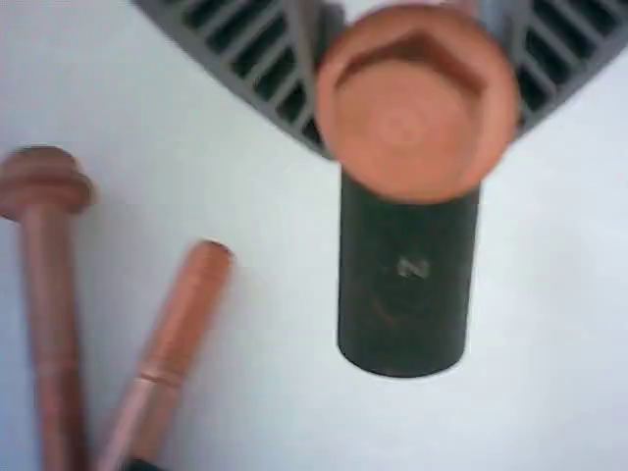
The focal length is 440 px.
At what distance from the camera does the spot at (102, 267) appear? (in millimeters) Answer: The camera sees the spot at (102, 267) at a depth of 209 mm.
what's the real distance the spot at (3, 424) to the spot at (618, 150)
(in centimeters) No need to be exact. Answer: Straight-line distance, the spot at (3, 424) to the spot at (618, 150): 34 cm.
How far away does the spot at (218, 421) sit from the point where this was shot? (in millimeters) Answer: The distance from the camera to the spot at (218, 421) is 241 mm.
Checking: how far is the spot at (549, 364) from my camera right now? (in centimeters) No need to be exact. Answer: The depth of the spot at (549, 364) is 24 cm.
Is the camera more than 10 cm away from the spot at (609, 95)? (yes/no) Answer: Yes.
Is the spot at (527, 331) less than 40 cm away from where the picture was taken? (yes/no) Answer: Yes.
